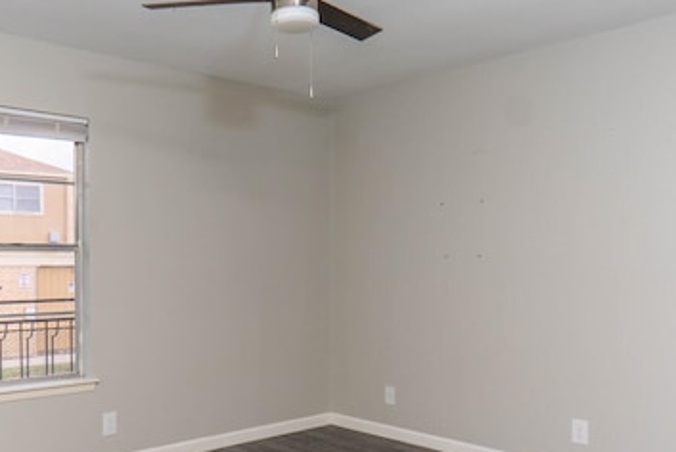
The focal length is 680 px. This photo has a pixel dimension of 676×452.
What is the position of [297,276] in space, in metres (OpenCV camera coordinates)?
(-0.31, 0.38, 5.05)

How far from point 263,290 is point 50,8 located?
7.69ft

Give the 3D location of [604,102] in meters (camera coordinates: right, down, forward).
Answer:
(1.41, -0.65, 3.96)

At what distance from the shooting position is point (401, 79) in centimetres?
476

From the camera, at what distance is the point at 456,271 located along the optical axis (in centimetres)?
453

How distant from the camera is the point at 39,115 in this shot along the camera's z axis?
3.66m

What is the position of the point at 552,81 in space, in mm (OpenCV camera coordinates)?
(1198, -813, 4160)

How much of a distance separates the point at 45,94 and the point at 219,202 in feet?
4.35

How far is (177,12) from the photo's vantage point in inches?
131

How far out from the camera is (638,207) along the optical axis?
150 inches

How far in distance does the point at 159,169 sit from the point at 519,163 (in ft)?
7.16

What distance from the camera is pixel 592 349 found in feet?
12.9

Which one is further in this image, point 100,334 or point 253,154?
point 253,154

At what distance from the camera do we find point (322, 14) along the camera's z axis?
2.69 metres

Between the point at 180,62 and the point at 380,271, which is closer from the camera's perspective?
the point at 180,62

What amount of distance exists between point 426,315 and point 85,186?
2.36 m

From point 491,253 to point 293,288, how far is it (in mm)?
1443

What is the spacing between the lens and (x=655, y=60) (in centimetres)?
379

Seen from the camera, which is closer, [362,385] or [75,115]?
[75,115]

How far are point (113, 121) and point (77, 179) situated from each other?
414 mm

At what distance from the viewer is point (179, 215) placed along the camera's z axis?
14.1 feet
